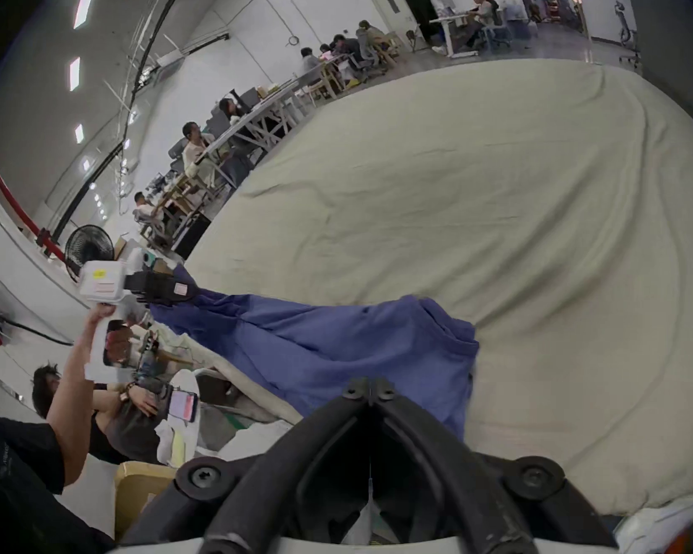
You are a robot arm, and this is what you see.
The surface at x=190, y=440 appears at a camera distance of 40.4 centimetres.
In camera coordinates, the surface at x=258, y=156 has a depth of 291.4 centimetres.
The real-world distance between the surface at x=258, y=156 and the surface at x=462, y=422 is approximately 354.2 centimetres.
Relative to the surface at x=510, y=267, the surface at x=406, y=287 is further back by 6.8 centimetres.
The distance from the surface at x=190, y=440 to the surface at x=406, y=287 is 60.2 centimetres.
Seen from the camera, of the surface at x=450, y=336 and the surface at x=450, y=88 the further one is the surface at x=450, y=88.
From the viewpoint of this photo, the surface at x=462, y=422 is 18.8 centimetres away.
